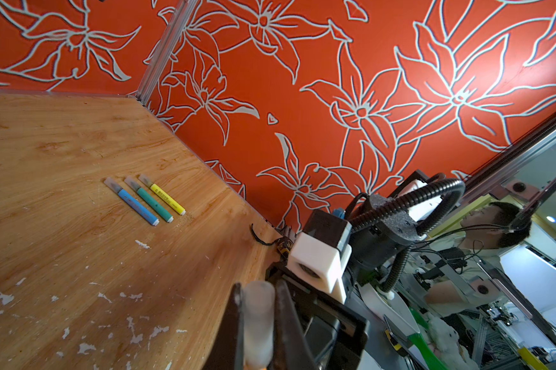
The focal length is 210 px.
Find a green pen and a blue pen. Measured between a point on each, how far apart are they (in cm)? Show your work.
Green pen: pixel (134, 185), depth ≈ 48.2 cm
Blue pen: pixel (110, 182), depth ≈ 44.6 cm
Gap across the image ≈ 2.9 cm
Depth gap = 48.2 − 44.6 = 3.6 cm
Distance = √(gap across the image² + depth gap²) = √(2.9² + 3.6²) = 4.6 cm
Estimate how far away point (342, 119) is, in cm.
68.7
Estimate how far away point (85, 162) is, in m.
0.45
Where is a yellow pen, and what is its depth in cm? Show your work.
Location: (157, 190)
Edge pixels: (139, 175), (184, 213)
Apparent span = √((184 − 139)² + (213 − 175)²) = 59 px
Physical span ≈ 13.8 cm
Distance = focal length × physical span / apparent span = 210 × 13.8 / 59 = 49.1 cm
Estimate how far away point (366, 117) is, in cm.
66.9
